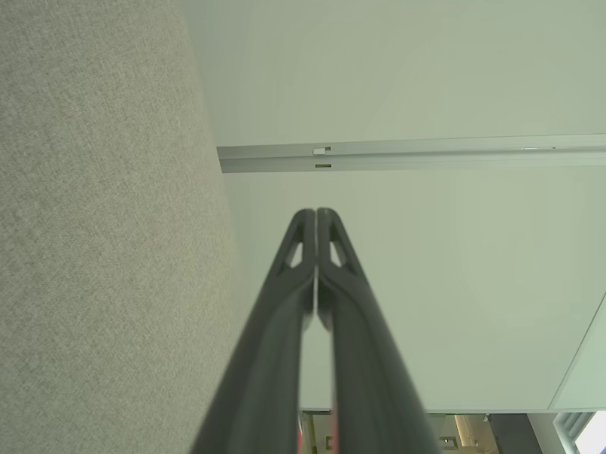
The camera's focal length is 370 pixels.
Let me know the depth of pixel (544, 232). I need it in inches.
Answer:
31.3
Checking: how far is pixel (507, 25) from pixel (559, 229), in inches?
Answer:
18.3
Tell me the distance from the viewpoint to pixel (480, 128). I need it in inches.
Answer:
25.9
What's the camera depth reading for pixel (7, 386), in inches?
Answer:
6.1
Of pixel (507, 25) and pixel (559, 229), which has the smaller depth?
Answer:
pixel (507, 25)
